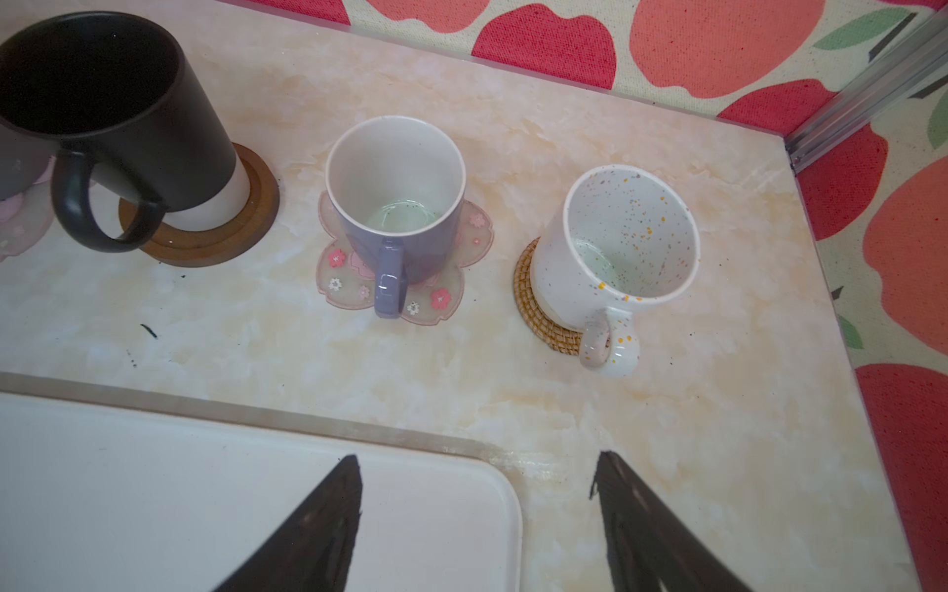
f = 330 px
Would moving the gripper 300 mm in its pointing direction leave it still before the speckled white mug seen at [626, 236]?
no
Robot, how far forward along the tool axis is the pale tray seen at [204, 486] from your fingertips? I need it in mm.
70 mm
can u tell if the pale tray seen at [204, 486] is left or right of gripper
left
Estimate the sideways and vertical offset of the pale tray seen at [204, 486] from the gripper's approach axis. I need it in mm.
171 mm left, 110 mm down
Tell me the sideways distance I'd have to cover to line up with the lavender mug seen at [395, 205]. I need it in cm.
7.3 cm left
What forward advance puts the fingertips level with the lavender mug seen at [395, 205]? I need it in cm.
23.1 cm
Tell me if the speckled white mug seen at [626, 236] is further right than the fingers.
yes
